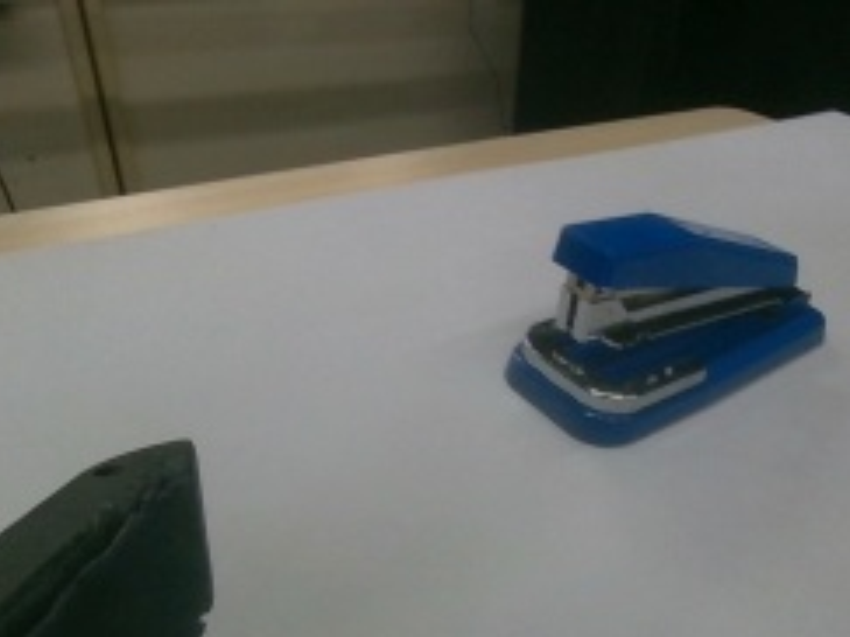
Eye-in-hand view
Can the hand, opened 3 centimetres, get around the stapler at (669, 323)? No
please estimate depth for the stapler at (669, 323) 10.3 inches
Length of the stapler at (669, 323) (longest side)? 4.3 inches
